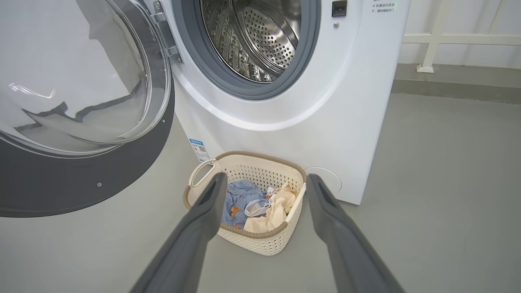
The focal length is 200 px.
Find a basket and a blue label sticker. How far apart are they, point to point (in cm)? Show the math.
Basket: pixel (260, 242), depth: about 40.4 cm
Blue label sticker: pixel (198, 148), depth: about 72.7 cm
Difference in the image plane: about 28.8 cm
Depth difference = 72.7 - 40.4 = 32.3 cm
Straight-line distance = sqrt(difference in the image plane^2 + depth difference^2) = sqrt(28.8^2 + 32.3^2) = 43.3 cm
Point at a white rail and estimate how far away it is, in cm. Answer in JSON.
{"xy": [447, 38], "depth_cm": 82.4}
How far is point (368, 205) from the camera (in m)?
0.533
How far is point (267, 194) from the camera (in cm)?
54.2
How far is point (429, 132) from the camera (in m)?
0.716
